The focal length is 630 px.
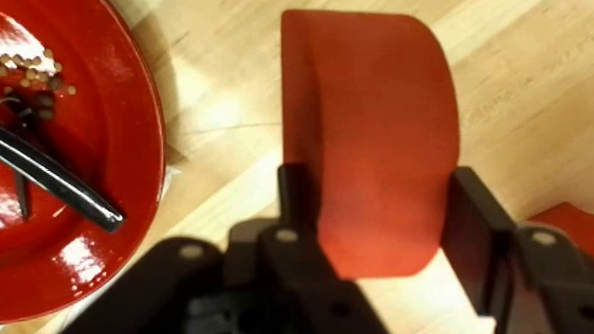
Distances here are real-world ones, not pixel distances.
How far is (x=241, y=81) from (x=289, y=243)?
0.827 ft

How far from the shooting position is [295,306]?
9.7 centimetres

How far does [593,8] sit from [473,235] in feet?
0.83

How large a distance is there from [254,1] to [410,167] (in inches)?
8.61

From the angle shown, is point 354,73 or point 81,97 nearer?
point 354,73

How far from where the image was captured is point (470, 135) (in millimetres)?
377

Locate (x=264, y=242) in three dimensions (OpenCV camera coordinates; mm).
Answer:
(-6, 15, 123)

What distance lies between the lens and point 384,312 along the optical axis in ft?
1.41

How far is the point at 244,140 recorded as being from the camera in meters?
0.38

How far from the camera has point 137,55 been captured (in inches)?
12.98

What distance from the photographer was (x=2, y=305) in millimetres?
397

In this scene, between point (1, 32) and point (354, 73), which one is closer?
point (354, 73)

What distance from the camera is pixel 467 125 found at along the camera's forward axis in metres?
0.38

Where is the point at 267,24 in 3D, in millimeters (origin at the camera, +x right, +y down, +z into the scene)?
(-17, -81, 351)

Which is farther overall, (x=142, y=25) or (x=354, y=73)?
(x=142, y=25)

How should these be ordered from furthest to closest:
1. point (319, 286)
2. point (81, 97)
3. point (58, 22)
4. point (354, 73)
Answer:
point (81, 97) → point (58, 22) → point (354, 73) → point (319, 286)

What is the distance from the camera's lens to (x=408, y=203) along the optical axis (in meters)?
0.16

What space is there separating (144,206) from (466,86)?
202mm

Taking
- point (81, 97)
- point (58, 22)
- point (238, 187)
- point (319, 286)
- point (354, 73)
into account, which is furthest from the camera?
point (238, 187)

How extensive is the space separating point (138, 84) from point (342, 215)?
0.22m

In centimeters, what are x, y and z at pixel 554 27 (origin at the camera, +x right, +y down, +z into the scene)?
(14.2, -7.7, 35.1)

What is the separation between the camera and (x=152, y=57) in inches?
14.16

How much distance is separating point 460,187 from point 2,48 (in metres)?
0.30
